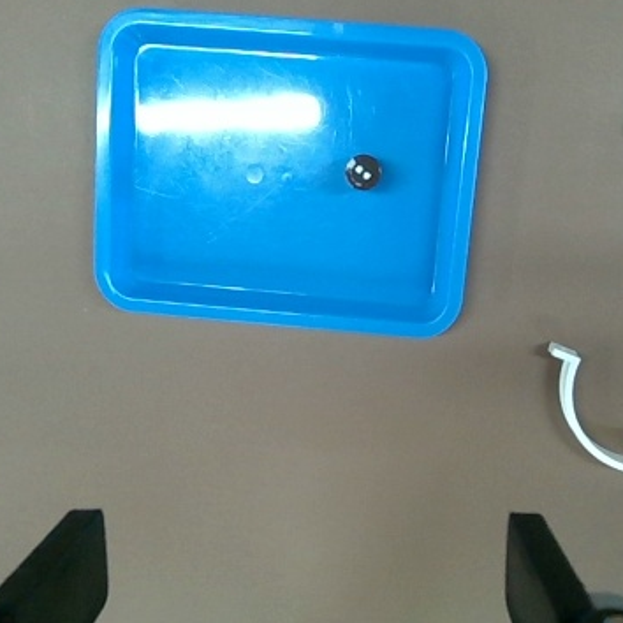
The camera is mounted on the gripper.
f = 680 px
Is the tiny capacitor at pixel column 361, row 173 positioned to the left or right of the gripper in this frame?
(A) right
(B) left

A

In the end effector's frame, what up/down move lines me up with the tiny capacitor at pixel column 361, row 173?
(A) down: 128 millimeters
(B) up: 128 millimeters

B

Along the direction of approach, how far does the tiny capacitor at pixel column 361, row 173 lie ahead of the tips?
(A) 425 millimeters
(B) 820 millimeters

A

